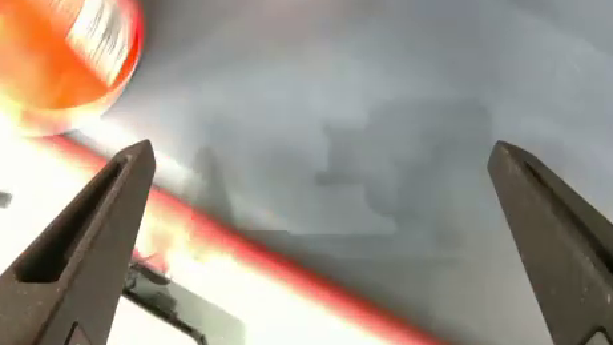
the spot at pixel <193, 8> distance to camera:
0.189 metres
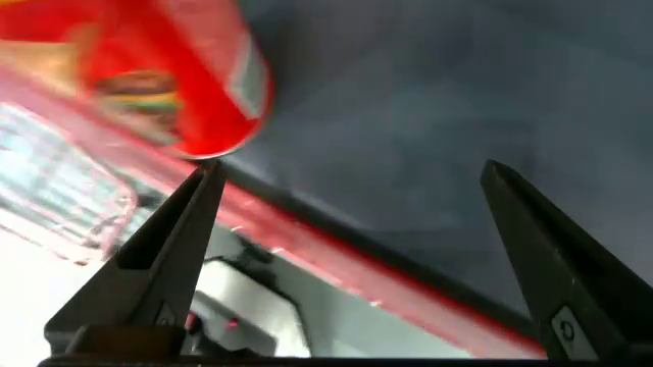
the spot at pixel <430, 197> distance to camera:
0.165 metres
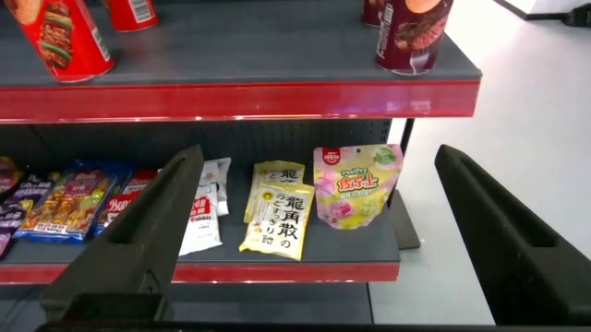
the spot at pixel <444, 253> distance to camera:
1.184 metres
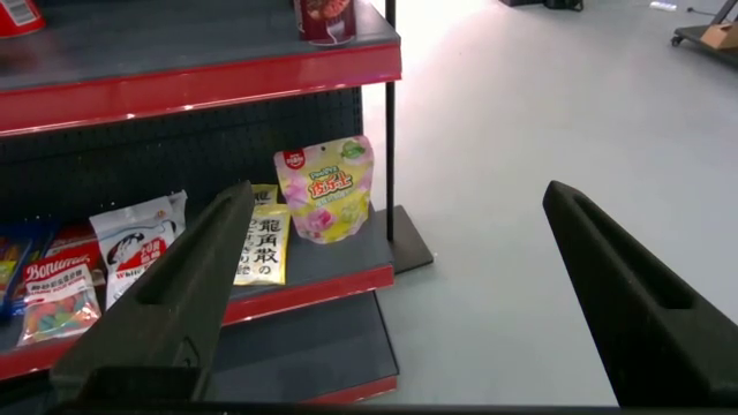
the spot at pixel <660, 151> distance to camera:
1.787 metres
